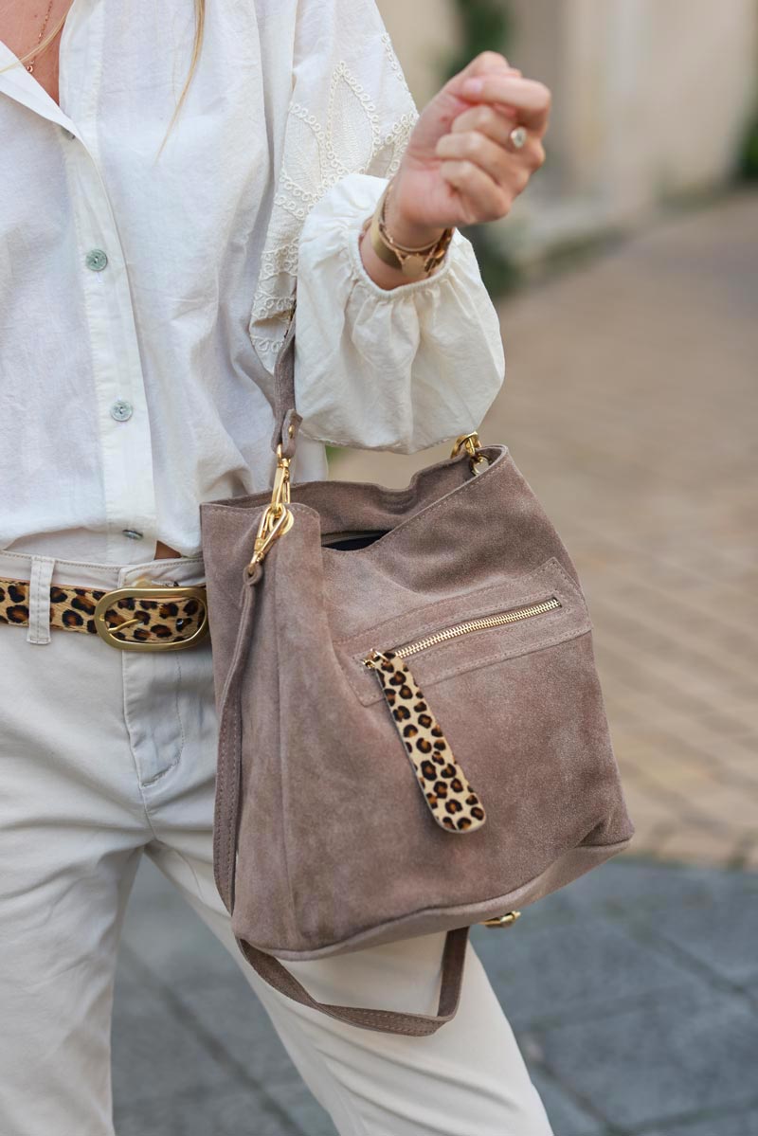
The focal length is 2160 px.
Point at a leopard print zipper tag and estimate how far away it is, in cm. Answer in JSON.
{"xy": [426, 747], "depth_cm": 141.5}
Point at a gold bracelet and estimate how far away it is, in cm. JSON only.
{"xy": [400, 251], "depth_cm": 145.5}
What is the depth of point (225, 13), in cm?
152.4
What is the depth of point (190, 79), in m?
1.532
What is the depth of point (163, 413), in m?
1.534
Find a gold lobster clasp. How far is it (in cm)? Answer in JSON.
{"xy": [274, 513], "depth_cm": 146.8}
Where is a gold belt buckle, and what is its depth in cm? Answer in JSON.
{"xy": [149, 595], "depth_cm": 153.5}
